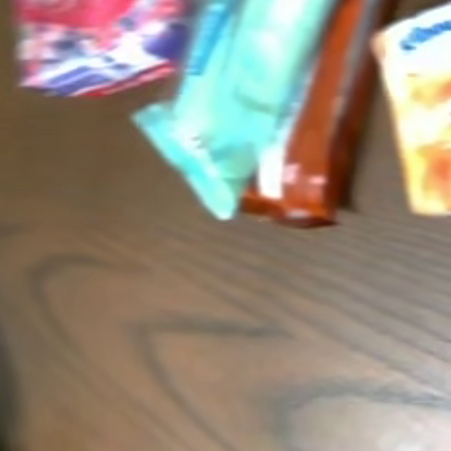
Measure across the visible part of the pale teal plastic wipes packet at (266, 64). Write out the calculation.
Real size ≈ 5.5 cm
Edges: (195, 29), (306, 84)
Size in the image = sqrt((306 - 195)^2 + (84 - 29)^2) = 124 px
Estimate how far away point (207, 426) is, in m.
0.334
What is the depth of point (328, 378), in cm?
28.4
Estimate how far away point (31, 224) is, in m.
0.455
